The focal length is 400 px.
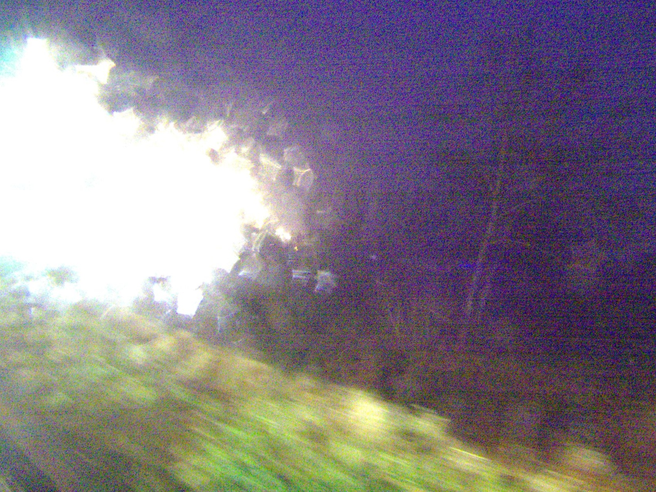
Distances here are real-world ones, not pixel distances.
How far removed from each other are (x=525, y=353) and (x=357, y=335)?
1022 centimetres

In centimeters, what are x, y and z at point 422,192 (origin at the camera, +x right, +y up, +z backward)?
(910, 499, -3961)

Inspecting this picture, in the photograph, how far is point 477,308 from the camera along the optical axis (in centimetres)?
2471

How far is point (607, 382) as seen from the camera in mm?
20060

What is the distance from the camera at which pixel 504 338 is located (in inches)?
908

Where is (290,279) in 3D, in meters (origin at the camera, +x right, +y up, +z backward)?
(-2.71, -2.37, -29.35)

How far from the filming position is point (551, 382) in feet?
62.5

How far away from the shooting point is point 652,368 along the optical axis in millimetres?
23628

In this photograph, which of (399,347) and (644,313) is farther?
(644,313)

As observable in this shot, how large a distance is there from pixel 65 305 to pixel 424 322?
19782 millimetres

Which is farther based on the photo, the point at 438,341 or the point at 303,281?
the point at 303,281

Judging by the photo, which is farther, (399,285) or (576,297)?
(399,285)

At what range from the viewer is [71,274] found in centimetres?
1300

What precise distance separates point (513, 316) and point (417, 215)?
51.4 feet

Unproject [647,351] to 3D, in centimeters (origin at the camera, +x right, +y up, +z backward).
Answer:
(2449, -779, -3209)

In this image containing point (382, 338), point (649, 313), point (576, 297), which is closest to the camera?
point (576, 297)

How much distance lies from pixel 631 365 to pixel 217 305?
24.4 metres

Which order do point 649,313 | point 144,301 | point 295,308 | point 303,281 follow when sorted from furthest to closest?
point 649,313
point 295,308
point 303,281
point 144,301

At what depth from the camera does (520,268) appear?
94.9 feet

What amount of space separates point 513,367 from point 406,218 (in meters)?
20.0

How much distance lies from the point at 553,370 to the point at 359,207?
54.8m

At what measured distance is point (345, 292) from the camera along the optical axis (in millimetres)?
30936

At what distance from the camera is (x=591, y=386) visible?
19342mm
